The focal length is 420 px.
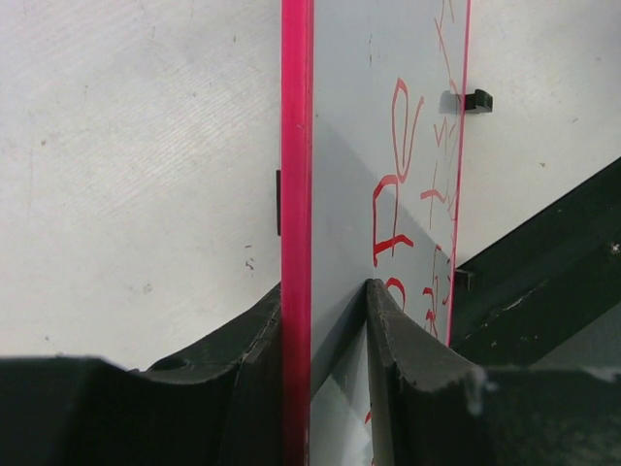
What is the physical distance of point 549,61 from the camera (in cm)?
35.2

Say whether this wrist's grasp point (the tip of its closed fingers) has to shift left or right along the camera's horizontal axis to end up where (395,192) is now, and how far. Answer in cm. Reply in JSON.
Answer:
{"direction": "right", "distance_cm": 2.5}

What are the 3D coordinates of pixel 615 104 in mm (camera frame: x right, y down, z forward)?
(284, -120, 365)

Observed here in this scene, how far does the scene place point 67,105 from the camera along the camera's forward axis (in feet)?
1.054

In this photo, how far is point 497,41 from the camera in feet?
1.131

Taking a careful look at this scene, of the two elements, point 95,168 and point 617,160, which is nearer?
point 95,168

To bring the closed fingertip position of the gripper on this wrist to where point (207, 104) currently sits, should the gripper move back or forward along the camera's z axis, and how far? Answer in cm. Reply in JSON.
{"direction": "forward", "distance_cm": 18.1}

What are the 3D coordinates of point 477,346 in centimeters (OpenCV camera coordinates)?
(16.2, 10.9, 39.0)

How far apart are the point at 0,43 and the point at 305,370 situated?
34.0 centimetres

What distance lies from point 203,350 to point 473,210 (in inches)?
13.14

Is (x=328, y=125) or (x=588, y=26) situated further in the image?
(x=588, y=26)

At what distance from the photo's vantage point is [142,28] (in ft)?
1.041

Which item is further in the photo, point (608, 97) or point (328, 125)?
point (608, 97)

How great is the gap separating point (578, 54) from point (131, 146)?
386mm

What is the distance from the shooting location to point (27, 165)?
0.326m

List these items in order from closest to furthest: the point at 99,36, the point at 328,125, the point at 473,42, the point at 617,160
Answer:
1. the point at 328,125
2. the point at 99,36
3. the point at 473,42
4. the point at 617,160

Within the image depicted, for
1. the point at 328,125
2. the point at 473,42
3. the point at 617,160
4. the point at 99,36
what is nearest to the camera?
the point at 328,125

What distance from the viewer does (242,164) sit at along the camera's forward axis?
341 mm

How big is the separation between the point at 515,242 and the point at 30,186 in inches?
15.95

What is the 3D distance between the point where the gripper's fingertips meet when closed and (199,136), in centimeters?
22.7

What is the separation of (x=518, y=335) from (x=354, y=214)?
345 mm

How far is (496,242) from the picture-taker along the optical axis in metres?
0.376

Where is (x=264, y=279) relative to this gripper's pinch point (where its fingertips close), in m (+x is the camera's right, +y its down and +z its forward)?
(-0.046, 0.020, 0.210)

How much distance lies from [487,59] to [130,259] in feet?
1.110

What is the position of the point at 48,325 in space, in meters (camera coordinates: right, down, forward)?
(-0.206, 0.073, 0.347)

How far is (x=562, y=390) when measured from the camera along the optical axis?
30 mm

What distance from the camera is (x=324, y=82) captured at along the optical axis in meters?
0.110
